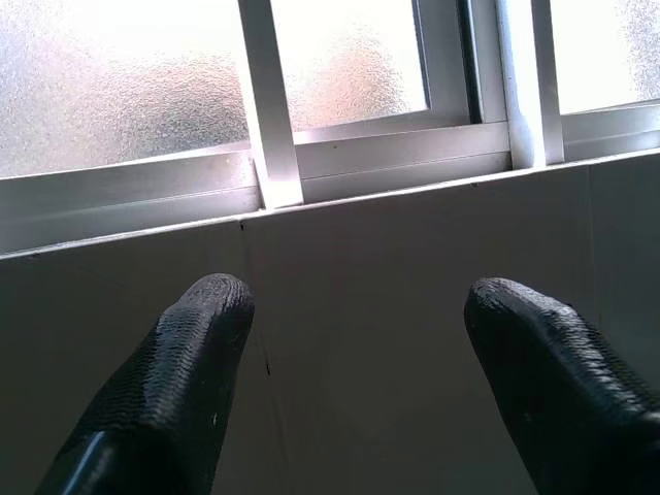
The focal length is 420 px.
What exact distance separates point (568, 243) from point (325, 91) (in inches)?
8.45

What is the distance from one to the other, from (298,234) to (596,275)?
0.20 meters

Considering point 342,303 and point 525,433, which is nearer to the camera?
point 525,433

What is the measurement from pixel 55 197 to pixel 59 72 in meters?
0.12

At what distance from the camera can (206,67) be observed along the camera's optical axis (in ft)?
1.07

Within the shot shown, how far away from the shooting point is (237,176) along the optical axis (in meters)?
0.28

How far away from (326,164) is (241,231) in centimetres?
11.5

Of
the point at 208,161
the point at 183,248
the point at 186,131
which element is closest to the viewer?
the point at 183,248

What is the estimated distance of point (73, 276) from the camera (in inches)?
7.01

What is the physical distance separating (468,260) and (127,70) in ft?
0.92

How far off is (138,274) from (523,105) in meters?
0.30

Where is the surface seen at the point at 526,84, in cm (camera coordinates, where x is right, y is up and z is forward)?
(14.8, 12.5, 31.8)

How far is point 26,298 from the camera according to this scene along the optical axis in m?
0.17

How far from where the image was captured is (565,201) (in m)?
0.25

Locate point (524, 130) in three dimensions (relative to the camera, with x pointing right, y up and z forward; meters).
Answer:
(0.150, 0.091, 0.325)

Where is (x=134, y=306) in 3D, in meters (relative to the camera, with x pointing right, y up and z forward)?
(-0.088, -0.026, 0.186)

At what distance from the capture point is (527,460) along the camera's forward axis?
0.245ft

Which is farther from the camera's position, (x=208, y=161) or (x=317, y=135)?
(x=317, y=135)

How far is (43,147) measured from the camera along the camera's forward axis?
1.003 feet

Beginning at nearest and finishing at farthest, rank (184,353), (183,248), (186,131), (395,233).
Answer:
(184,353) → (183,248) → (395,233) → (186,131)

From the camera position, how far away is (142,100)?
318 mm

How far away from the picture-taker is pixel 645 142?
0.38 meters

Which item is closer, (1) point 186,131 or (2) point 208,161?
(2) point 208,161
